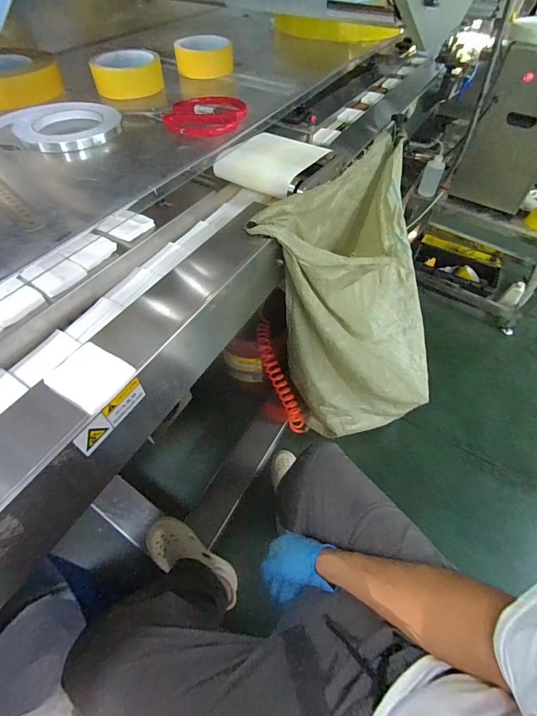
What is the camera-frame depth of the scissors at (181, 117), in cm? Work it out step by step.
Edges: (129, 114), (246, 105)
Physical span across the line of sight ≈ 14.4 cm
Span in pixels = √((246 - 129)² + (114 - 105)²) = 117 px
Focal length ≈ 350 px
Distance = focal length × physical span / span in pixels = 350 × 14.4 / 117 = 43.1 cm
